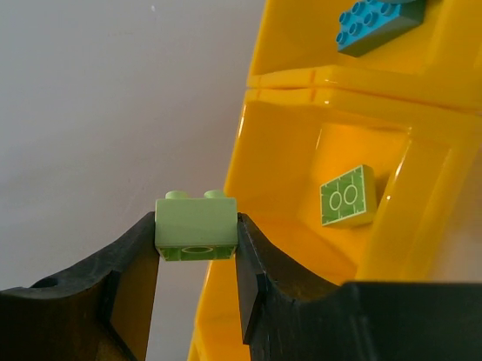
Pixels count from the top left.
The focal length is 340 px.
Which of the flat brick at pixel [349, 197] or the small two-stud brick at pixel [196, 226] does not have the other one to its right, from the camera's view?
The flat brick.
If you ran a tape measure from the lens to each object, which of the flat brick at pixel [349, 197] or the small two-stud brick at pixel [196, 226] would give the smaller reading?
The small two-stud brick.
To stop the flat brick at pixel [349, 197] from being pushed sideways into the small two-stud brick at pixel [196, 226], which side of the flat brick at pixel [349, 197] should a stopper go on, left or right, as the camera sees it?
Left.
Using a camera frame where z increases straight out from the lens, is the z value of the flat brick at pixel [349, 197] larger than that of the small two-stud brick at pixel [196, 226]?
Yes.
